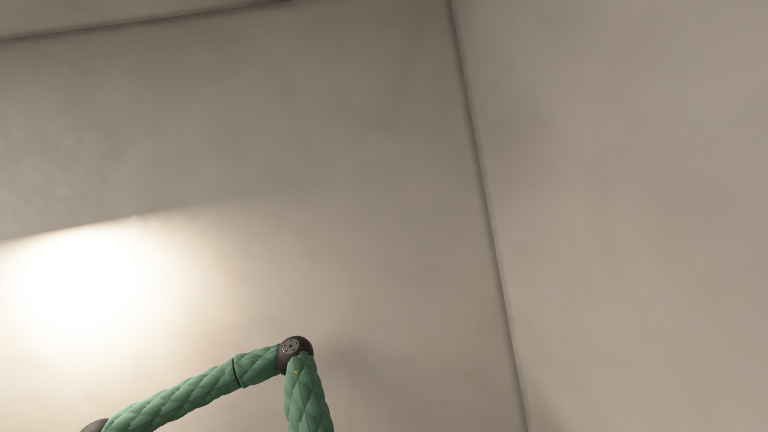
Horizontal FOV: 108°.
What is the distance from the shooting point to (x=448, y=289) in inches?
45.56

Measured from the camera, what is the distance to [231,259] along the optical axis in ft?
3.536

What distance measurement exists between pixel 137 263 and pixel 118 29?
2.785 ft

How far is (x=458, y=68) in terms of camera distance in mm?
1133

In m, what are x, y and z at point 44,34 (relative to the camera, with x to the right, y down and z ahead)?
(-1.197, -0.640, 0.998)

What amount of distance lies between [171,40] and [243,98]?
32.1 centimetres

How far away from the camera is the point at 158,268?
41.56 inches

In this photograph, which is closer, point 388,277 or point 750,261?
point 750,261

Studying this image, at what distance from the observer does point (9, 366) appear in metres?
1.021

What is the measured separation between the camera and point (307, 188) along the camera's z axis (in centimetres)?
109.5

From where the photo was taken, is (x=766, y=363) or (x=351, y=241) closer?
(x=766, y=363)

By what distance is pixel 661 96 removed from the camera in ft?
1.512

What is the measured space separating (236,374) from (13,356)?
36.98 inches

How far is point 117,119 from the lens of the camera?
1.028 m

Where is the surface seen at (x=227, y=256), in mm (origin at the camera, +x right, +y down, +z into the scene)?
(-595, 154, 1076)

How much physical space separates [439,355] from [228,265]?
90.9cm

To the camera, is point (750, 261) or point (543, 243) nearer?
point (750, 261)

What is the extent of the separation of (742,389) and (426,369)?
2.935ft

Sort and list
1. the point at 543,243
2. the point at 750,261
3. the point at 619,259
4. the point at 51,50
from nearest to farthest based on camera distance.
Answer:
the point at 750,261 < the point at 619,259 < the point at 543,243 < the point at 51,50

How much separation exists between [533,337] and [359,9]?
1.384 m

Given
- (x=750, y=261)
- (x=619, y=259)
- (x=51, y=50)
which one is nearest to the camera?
(x=750, y=261)

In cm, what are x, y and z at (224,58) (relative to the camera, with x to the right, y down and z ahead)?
(-59.4, -58.6, 105.4)

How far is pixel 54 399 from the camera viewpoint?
103.7cm
